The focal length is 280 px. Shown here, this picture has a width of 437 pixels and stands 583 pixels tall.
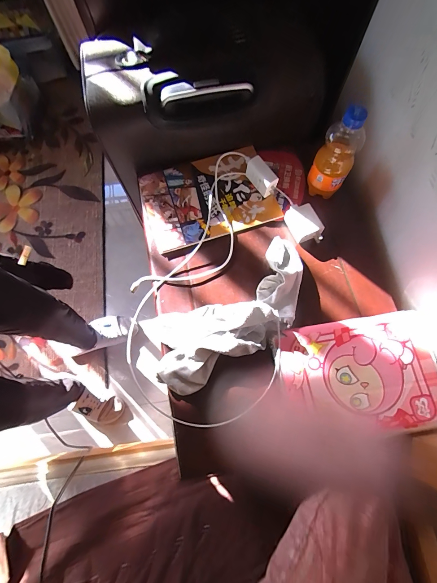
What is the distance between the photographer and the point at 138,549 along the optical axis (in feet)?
1.877

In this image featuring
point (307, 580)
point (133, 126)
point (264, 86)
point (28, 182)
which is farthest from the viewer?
point (28, 182)

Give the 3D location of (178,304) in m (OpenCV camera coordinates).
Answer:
(-0.068, 0.022, 0.482)

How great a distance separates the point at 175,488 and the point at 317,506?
329 mm

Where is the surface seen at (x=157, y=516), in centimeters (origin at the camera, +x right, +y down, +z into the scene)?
(-12.8, 47.3, 59.4)

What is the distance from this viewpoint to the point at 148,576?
0.552 m

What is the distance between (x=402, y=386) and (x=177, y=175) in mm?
525

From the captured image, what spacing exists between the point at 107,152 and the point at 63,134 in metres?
1.118

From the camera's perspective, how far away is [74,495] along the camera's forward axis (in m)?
0.597

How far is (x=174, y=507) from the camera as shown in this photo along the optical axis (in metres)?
0.598

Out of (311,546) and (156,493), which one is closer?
(311,546)

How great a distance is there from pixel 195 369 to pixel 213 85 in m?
0.451

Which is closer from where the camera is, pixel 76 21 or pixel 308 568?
pixel 308 568

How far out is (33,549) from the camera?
574 mm

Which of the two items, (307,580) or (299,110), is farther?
(299,110)

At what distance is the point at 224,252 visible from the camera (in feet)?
1.674

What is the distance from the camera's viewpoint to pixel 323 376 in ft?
1.385

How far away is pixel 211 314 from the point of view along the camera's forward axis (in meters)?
0.463

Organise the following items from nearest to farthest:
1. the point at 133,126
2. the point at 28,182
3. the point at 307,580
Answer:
the point at 307,580 < the point at 133,126 < the point at 28,182

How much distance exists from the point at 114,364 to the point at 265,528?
74.4 cm

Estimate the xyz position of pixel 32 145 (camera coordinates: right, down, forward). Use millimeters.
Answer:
(-867, -680, 1315)

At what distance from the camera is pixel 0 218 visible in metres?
1.197

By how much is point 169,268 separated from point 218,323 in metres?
0.138
